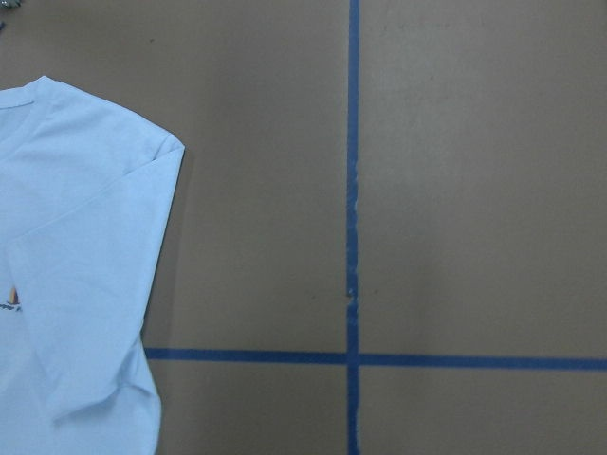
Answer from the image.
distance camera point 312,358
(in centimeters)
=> 38 cm
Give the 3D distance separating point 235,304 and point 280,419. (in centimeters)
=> 10 cm
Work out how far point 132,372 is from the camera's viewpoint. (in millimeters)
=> 388 mm
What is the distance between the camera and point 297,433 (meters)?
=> 0.36 m
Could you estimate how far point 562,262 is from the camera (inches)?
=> 15 in
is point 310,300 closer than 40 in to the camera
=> Yes
